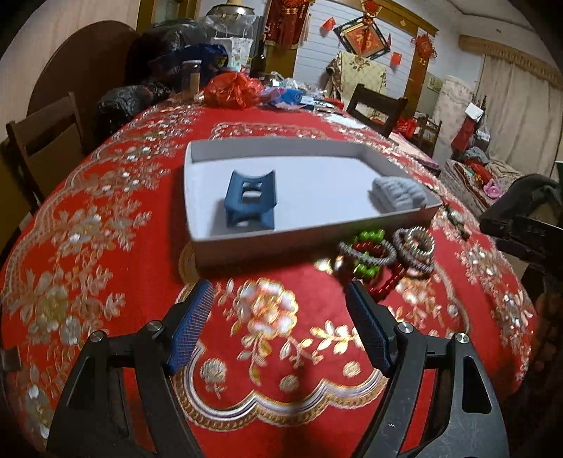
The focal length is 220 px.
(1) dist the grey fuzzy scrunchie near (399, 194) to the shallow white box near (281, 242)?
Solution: 0.18 m
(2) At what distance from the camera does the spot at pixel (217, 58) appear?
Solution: 0.65 m
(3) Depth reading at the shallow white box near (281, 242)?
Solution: 0.18 m
